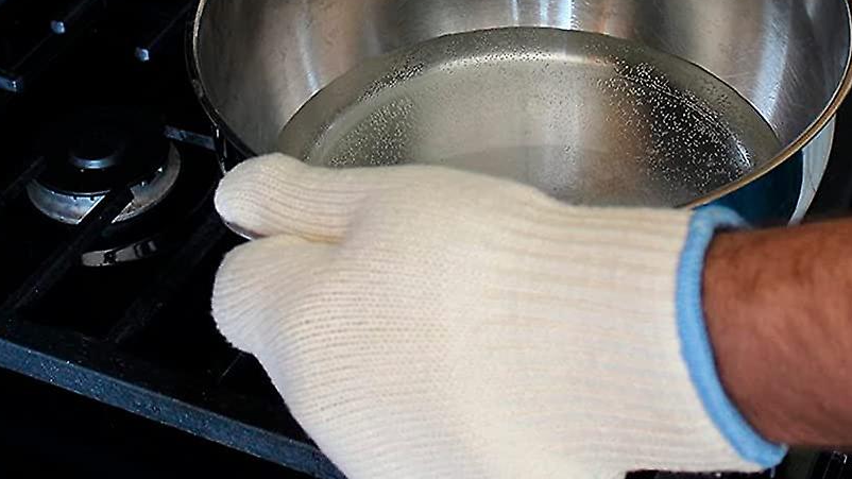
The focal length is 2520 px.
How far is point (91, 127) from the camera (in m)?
0.98
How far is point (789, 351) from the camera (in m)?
0.77
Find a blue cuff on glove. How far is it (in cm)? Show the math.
Pixel: (701, 338)
Endpoints: (696, 210), (742, 456)
Span in the image = √((742 − 696)² + (456 − 210)²) = 250 px
Physical span ≈ 7.7 cm
Distance from the camera = focal length × physical span ÷ span in the image = 2520 × 7.7 ÷ 250 = 77.6 cm
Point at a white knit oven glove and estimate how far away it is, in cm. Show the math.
Pixel: (478, 344)
Endpoints: (225, 260), (784, 451)
Span in the image = √((784 − 225)² + (451 − 260)²) = 591 px
Physical span ≈ 18.8 cm
Distance from the camera = focal length × physical span ÷ span in the image = 2520 × 18.8 ÷ 591 = 80.2 cm
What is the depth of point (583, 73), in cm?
107.4
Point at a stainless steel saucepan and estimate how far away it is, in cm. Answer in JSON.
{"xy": [537, 27], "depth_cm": 110.0}
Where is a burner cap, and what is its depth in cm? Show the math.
Pixel: (103, 164)
Endpoints: (27, 185), (173, 144)
Span in the image = √((173 − 27)² + (185 − 144)²) = 152 px
Physical span ≈ 5.8 cm
Distance from the camera = focal length × physical span ÷ span in the image = 2520 × 5.8 ÷ 152 = 96.2 cm
